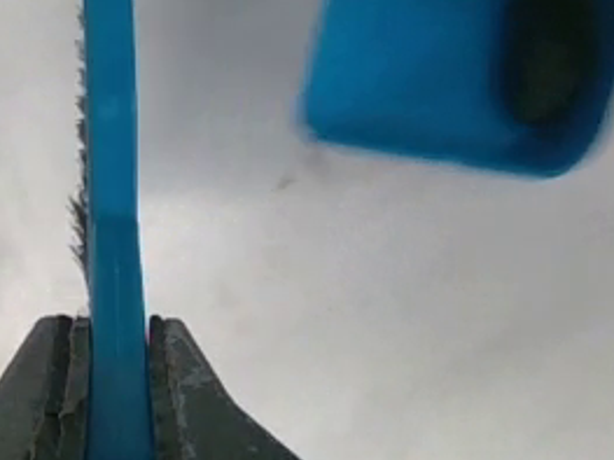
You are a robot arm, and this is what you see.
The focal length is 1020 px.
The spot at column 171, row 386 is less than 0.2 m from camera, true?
Yes.
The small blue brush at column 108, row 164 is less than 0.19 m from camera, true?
Yes.
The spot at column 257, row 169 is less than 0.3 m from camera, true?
No.
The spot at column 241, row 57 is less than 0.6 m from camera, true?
Yes.
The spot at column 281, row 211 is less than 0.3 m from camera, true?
No.
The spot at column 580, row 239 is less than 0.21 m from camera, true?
No.
